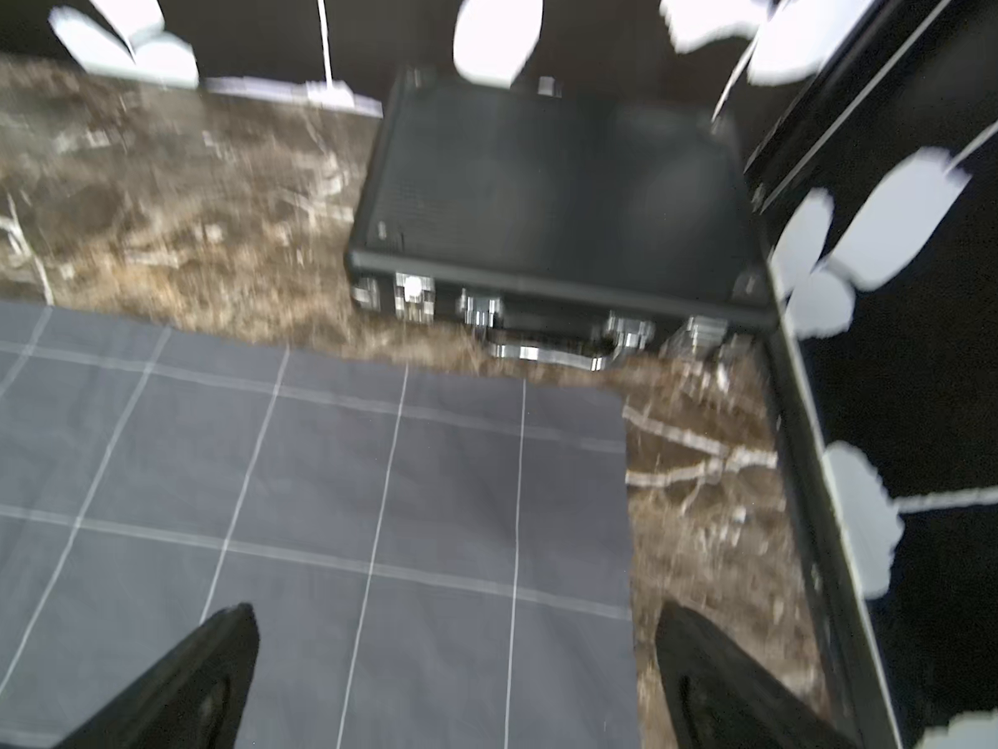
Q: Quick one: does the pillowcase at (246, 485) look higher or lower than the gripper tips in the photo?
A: higher
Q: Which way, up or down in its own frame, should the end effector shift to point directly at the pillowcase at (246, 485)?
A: down
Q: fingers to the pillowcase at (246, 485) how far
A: about 21.7 cm
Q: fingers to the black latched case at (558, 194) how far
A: about 29.2 cm
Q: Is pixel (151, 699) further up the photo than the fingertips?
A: no
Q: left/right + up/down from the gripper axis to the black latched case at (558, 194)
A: 7.7 cm to the right, 6.6 cm up
